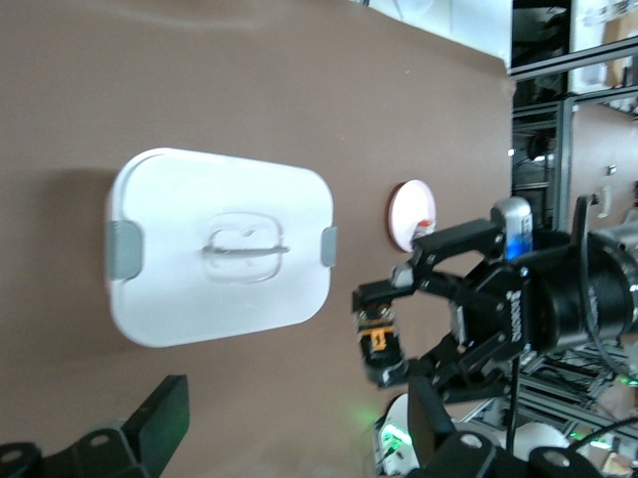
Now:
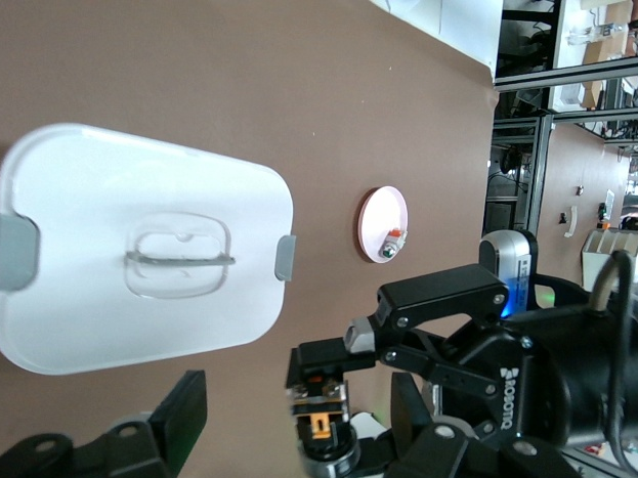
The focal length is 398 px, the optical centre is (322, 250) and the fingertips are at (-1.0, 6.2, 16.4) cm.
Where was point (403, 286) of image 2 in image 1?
[429, 239]
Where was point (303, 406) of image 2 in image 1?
[365, 327]
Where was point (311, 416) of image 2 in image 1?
[371, 334]
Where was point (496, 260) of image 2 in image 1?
[503, 220]
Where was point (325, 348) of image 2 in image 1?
[377, 287]
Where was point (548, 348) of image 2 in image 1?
[540, 272]
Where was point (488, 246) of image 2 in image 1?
[496, 210]
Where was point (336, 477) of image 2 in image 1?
[390, 381]
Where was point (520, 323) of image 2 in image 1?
[520, 261]
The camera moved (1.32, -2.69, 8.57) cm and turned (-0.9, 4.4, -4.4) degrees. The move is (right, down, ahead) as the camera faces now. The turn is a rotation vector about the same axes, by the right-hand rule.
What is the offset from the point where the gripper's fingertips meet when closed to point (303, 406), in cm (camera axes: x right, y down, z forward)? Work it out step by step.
Match in image 1: (365, 327)
Lens distortion: small
Without the rotation = (365, 327) rotated by (0.9, -4.4, 4.4) degrees = (328, 322)
Disparity in y = 322 − 406 = -84 px
Pixels from centre = 322 − 250 = 72 px
Depth = (focal length × move down − pixels from centre × move ahead) / disparity = (398 × (-2.69) − 72 × 8.57) / (-84) = (-1070.62 − 617.04) / (-84) = -1687.66 / (-84) = 20.1 cm
Right of the camera = (x − centre x) × depth / focal length = (303 − 322) × 20.1 / 398 = -1.0 cm
Down from the camera = (y − centre y) × depth / focal length = (406 − 250) × 20.1 / 398 = 7.9 cm
Offset = (right, down, depth) − fingertips = (-1.0, 7.9, 20.1) − (-1.0, 6.2, 16.4) = (0.0, 1.7, 3.7) cm
Between the fingers? no
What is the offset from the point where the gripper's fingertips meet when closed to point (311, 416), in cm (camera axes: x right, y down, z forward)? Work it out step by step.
Match in image 1: (371, 334)
Lens distortion: small
Without the rotation = (371, 334) rotated by (0.9, -4.4, 4.4) degrees = (334, 329)
Disparity in y = 329 − 416 = -87 px
Pixels from centre = 329 − 250 = 79 px
Depth = (focal length × move down − pixels from centre × move ahead) / disparity = (398 × (-2.69) − 79 × 8.57) / (-87) = (-1070.62 − 677.03) / (-87) = -1747.65 / (-87) = 20.1 cm
Right of the camera = (x − centre x) × depth / focal length = (311 − 322) × 20.1 / 398 = -0.6 cm
Down from the camera = (y − centre y) × depth / focal length = (416 − 250) × 20.1 / 398 = 8.4 cm
Offset = (right, down, depth) − fingertips = (-0.6, 8.4, 20.1) − (-1.0, 6.2, 16.4) = (0.4, 2.2, 3.7) cm
Between the fingers? no
